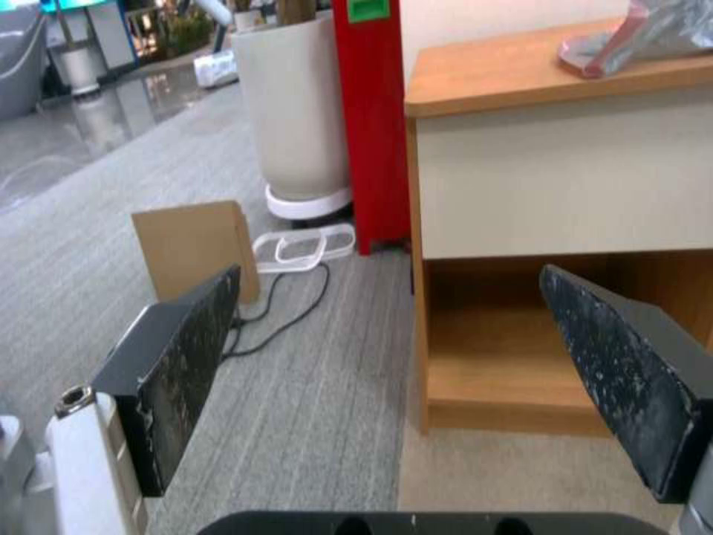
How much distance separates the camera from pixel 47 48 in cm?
425.2

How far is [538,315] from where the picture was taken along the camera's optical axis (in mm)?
699

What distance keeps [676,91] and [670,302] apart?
30.1cm

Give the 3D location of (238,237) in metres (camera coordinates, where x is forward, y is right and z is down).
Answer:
(0.933, -0.304, -0.057)

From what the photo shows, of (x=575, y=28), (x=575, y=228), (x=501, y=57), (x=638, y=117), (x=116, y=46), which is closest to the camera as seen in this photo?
(x=638, y=117)

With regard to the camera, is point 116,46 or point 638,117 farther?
point 116,46

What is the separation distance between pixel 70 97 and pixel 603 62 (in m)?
5.997

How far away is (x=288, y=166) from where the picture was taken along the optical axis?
111.4cm

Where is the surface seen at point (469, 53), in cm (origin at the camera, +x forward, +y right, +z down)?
(56.6, 17.7, -25.1)

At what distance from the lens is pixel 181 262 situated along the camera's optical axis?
983 millimetres

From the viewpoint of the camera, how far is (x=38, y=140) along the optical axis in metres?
3.260

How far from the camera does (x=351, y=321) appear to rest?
0.888 m

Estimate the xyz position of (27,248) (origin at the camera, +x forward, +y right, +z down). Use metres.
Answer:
(1.533, -1.401, -0.059)

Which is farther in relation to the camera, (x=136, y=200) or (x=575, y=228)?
(x=136, y=200)

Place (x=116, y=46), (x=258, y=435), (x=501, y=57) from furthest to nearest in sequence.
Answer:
(x=116, y=46)
(x=258, y=435)
(x=501, y=57)

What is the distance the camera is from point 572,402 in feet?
1.842

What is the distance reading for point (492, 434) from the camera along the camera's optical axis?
0.618m

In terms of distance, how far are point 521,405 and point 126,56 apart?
21.781 ft

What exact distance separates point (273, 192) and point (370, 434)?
2.503 feet

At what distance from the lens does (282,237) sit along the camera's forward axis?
1.207m

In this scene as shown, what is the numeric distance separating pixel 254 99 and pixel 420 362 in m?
0.792

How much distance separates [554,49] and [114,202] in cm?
195.0

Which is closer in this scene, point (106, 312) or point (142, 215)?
point (142, 215)
